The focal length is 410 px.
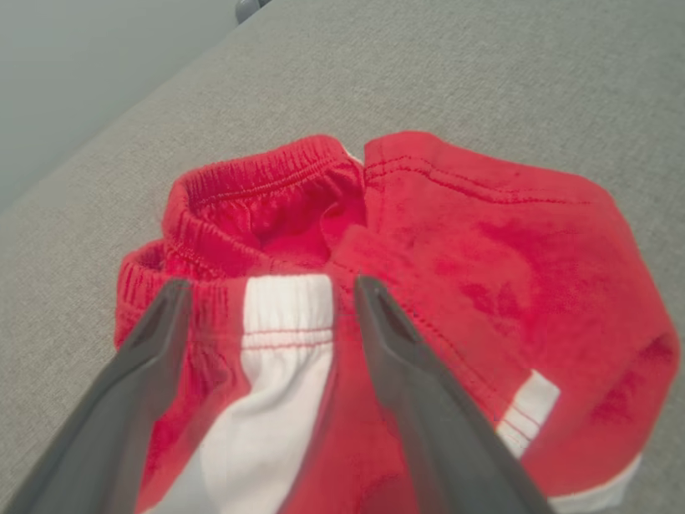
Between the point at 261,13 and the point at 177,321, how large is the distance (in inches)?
13.54

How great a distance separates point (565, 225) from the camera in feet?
0.525

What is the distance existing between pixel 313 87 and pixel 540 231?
16.6cm

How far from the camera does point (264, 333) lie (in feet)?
0.297

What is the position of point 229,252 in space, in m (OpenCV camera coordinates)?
(-0.040, -0.001, 0.142)

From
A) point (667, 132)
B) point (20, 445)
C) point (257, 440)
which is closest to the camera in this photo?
point (257, 440)

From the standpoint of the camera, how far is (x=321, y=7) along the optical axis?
32.3 cm

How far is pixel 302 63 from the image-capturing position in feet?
0.915

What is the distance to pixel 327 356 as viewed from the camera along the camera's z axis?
0.096 m

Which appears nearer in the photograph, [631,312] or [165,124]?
[631,312]

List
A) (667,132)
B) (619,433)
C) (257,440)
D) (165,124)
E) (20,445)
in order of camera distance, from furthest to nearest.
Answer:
(165,124), (667,132), (20,445), (619,433), (257,440)

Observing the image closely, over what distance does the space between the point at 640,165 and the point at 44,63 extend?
583mm

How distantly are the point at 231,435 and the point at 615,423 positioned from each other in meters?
0.116

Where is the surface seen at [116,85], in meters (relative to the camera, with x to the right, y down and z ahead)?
(-0.312, -0.240, 0.530)

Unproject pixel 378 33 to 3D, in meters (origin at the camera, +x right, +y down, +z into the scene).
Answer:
(0.024, -0.152, 0.285)

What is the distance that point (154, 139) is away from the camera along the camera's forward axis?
26.2cm

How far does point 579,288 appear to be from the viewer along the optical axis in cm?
14.7

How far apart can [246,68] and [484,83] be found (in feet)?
0.529

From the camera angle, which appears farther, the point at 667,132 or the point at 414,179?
the point at 667,132

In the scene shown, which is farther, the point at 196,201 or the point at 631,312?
the point at 196,201

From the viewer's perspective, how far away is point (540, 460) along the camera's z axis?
0.421 ft

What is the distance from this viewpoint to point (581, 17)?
26.7cm

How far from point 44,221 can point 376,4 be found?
27.9 centimetres
